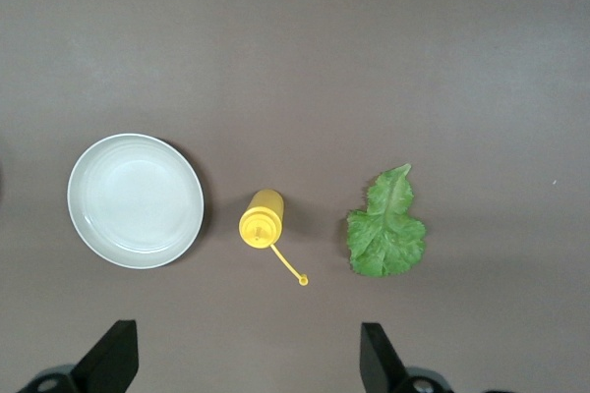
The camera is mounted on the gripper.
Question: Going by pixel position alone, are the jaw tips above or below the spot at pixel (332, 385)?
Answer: above

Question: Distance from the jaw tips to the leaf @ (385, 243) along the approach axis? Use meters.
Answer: 0.374

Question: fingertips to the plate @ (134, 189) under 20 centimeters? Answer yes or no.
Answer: no

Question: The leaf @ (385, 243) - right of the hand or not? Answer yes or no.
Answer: yes

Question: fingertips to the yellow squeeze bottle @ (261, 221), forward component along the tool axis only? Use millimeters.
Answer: 249

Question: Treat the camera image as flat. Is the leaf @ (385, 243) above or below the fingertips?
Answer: above

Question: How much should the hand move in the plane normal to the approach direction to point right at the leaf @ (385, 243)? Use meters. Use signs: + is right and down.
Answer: (0.169, 0.055)

